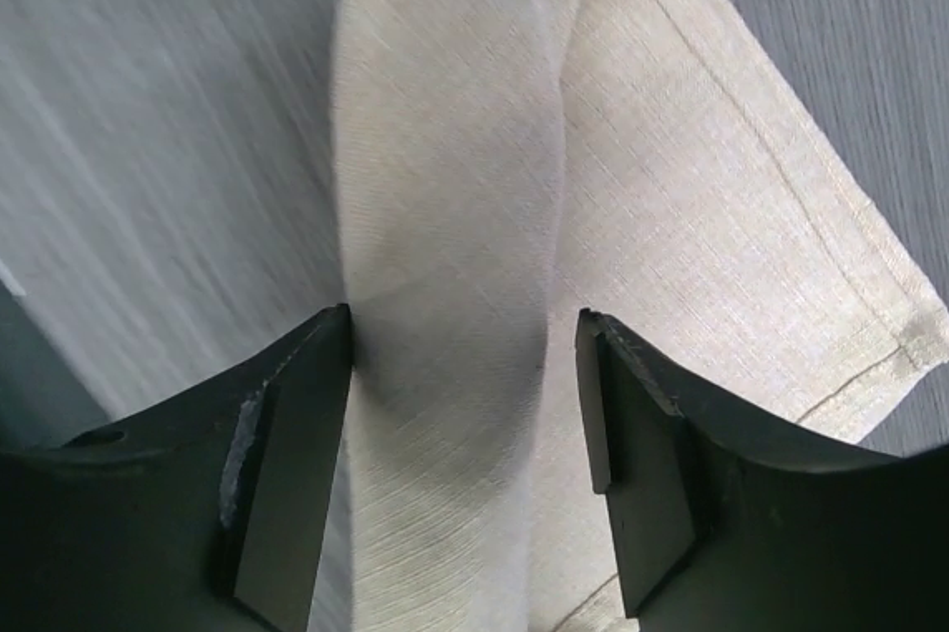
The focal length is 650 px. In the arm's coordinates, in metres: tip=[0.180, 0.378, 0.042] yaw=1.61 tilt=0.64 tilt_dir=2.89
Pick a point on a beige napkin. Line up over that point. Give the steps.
Beige napkin: pixel (506, 110)
Where the gripper would land: (466, 329)
Offset right in the picture: about 0.007 m
Offset up in the picture: about 0.050 m
Picture right, in the arm's axes = (cos(yaw), sin(yaw)) = (cos(1.61), sin(1.61)) = (-0.039, 0.999)
Picture up, in the arm's axes = (-sin(yaw), cos(yaw)) = (-0.999, -0.039)
Move = offset right * picture right + offset up * picture up = 0.007 * (-0.039, 0.999) + 0.050 * (-0.999, -0.039) = (-0.050, 0.005) m
Target = tip + move = (0.180, 0.378) + (-0.050, 0.005) = (0.130, 0.383) m
Length of the move = sqrt((-0.050)^2 + 0.005^2) = 0.050 m
Lined up before the move (within 0.02 m)? 0.050 >= 0.02, so no
